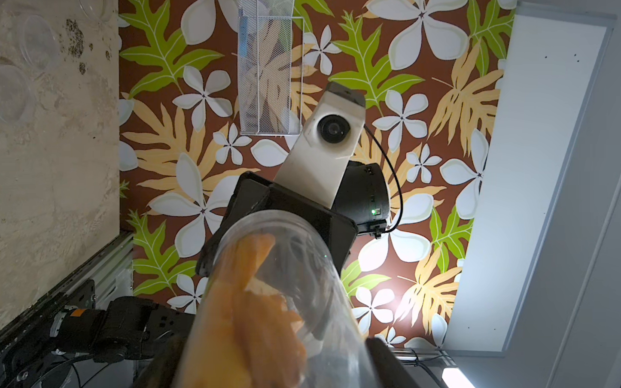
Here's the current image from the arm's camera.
What is the distance between the surface at column 308, row 91 and the surface at column 462, row 18, measured point to point, in inches? Number only.
Answer: 16.4
The surface at column 519, row 97 and the surface at column 202, row 167: which one is nearer to the camera?
Answer: surface at column 202, row 167
Depth order question: does the surface at column 16, row 27 come after the surface at column 575, row 110 going away from the camera? Write 1 for yes and 0 for no.
Answer: 0
Give the 3D distance separating the surface at column 575, row 110 and the surface at column 519, row 97. I need it in inches. Number only.
Answer: 7.1
Is the camera more than 15 in away from the surface at column 462, row 18? Write 1 for yes and 0 for no.
Answer: 1
Can you tell how far the surface at column 308, row 91 is from the camera, in inches? Number only.
Answer: 28.5
